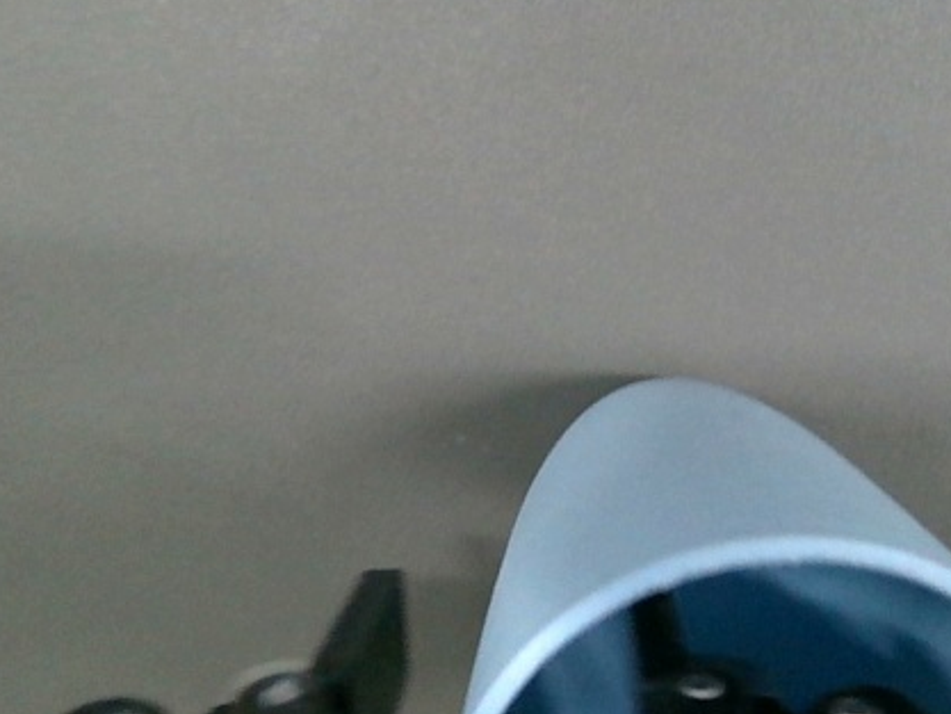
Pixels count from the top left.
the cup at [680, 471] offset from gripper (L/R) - 2.8cm right.
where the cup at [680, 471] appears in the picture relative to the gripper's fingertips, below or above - Above.
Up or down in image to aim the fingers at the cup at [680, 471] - Up.
